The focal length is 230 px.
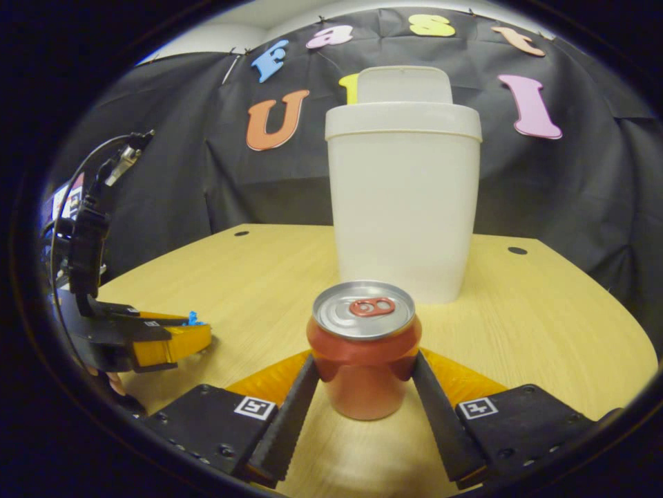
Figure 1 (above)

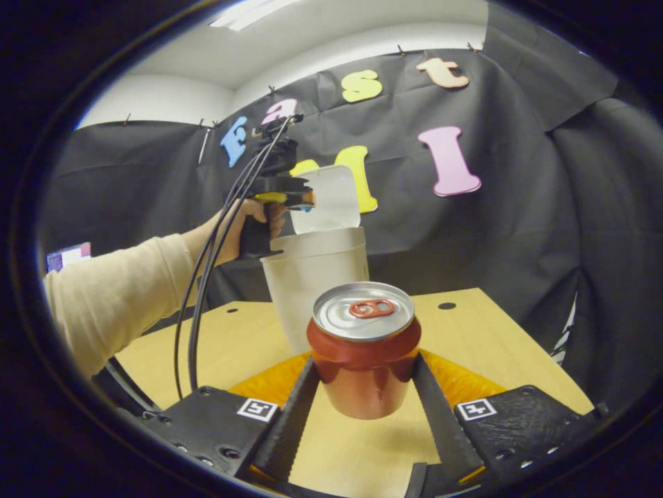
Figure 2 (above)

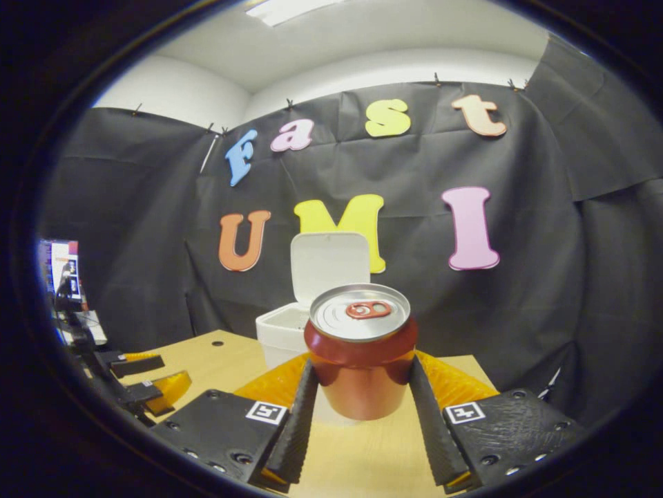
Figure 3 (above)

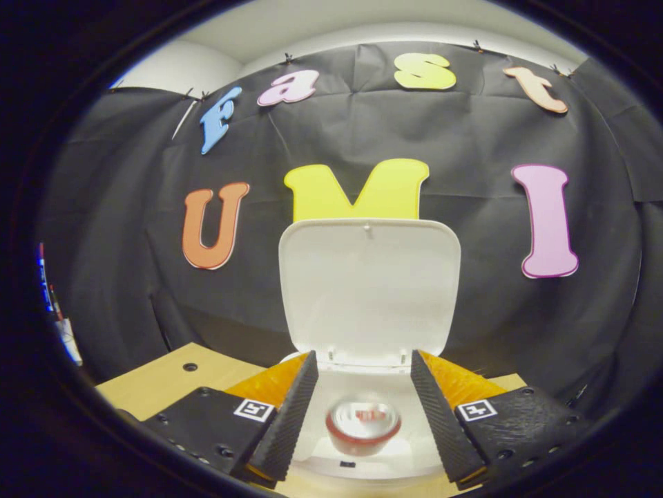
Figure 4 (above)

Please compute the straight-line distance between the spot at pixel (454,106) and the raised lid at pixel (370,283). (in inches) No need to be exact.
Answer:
about 23in
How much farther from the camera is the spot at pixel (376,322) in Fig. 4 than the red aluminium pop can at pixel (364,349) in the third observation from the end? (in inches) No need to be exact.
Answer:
6in
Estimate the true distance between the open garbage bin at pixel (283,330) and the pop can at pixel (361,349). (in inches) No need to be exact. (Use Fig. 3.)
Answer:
about 12in
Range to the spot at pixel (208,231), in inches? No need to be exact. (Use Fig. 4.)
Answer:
about 25in
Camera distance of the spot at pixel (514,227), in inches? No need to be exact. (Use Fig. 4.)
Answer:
about 14in
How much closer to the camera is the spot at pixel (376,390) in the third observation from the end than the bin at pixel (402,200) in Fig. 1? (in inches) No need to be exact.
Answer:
6in
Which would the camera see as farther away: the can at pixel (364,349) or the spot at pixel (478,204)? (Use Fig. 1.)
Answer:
the spot at pixel (478,204)
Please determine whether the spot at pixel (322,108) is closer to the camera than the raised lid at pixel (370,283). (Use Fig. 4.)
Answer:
no
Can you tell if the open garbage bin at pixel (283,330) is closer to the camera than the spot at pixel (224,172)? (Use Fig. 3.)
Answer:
yes
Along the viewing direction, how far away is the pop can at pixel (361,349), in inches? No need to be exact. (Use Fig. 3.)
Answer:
about 3in
